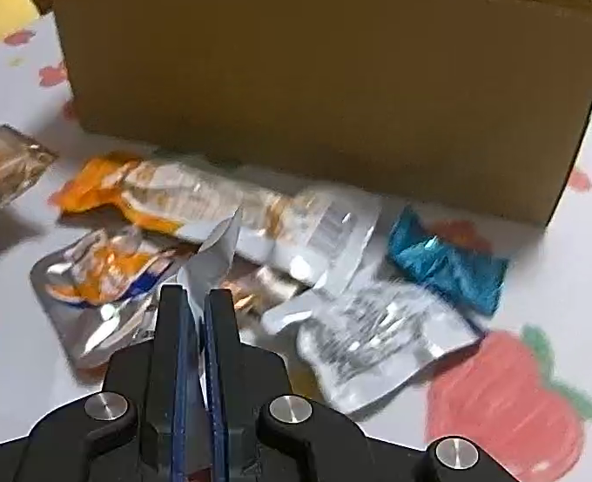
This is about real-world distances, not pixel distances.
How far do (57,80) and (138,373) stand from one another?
36.8 centimetres

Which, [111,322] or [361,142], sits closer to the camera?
[111,322]

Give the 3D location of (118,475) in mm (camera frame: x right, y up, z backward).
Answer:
(-24, -36, -72)

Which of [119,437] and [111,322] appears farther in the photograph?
[111,322]

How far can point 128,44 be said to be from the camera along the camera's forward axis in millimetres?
273

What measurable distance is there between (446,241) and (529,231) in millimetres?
53

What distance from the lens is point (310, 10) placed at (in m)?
0.230

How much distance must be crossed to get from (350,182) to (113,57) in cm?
15.4

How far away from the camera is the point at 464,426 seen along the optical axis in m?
0.202

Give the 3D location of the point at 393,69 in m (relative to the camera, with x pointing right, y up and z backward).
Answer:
(0.048, 0.079, -0.242)

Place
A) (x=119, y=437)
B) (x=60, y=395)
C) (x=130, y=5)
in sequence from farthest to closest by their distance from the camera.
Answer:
1. (x=130, y=5)
2. (x=60, y=395)
3. (x=119, y=437)

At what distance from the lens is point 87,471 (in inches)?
2.72

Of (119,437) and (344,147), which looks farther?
(344,147)

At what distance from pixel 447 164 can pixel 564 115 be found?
0.068 m

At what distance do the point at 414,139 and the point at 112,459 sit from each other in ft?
0.746

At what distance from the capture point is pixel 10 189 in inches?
8.87

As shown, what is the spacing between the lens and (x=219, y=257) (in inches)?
5.57

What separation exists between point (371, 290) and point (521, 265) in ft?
0.290

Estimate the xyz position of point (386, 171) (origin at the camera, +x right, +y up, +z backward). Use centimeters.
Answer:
(4.9, 3.6, -28.7)

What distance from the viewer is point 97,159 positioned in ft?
0.965

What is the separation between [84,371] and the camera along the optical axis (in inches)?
8.32

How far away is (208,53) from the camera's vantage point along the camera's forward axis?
26.4cm

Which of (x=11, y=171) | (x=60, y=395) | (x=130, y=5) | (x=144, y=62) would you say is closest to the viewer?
(x=60, y=395)
